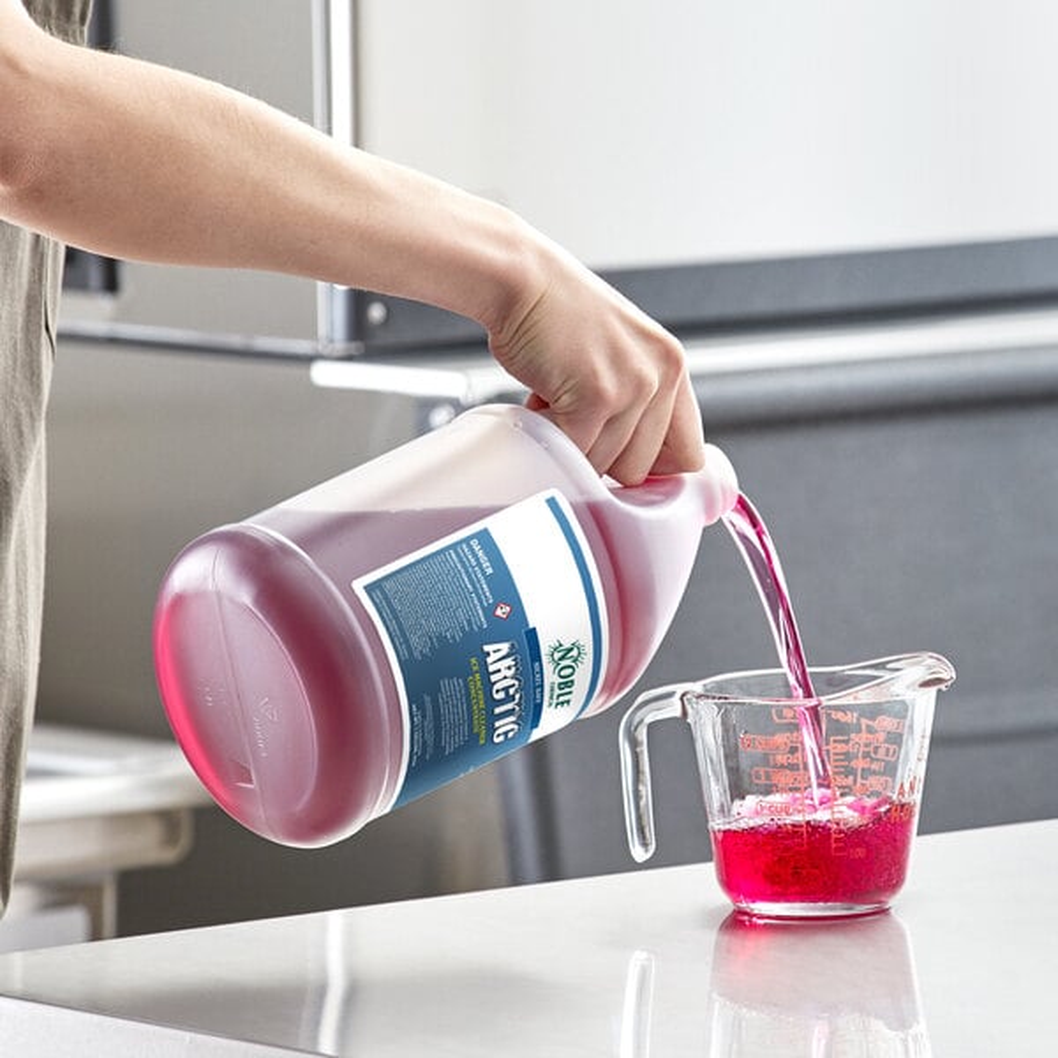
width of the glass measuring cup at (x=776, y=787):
0.15 metres
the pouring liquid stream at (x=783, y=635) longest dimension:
0.16 metres
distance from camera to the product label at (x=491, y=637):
1.51 metres
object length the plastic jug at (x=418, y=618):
0.28 metres
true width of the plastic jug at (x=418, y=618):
0.14 metres
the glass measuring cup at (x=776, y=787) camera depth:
1.62 metres
